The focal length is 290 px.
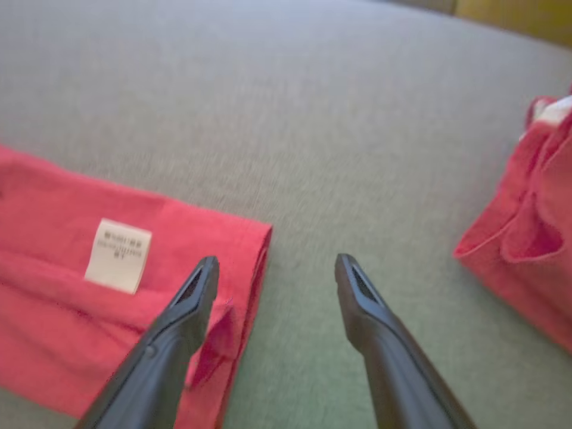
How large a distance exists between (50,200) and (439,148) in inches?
10.61

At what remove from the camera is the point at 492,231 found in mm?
164

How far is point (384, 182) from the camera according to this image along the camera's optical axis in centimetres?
20.8

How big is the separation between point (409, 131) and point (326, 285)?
0.447 feet

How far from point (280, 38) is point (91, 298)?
26.9cm

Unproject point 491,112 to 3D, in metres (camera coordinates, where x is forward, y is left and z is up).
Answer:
(0.244, -0.162, 0.080)

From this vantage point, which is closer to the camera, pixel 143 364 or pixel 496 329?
pixel 143 364

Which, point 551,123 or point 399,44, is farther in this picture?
point 399,44

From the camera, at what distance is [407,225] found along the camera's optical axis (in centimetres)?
19.4

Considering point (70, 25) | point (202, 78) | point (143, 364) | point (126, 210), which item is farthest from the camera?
point (70, 25)

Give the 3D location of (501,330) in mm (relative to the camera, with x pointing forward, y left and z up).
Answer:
(165, -123, -66)

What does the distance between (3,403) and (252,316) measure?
0.17 meters

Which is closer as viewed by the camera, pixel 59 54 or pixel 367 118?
pixel 367 118

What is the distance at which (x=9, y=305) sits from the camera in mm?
154

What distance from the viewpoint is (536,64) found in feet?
0.94

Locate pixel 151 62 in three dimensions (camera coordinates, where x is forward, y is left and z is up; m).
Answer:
(0.270, 0.122, 0.137)

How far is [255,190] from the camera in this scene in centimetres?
20.4

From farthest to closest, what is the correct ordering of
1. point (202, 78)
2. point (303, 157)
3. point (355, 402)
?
point (202, 78) > point (303, 157) > point (355, 402)

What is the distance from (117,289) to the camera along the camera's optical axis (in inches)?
6.11

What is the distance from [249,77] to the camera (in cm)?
25.8

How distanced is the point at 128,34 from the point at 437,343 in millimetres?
371

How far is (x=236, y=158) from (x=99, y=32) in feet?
0.74

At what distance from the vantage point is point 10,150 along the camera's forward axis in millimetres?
206
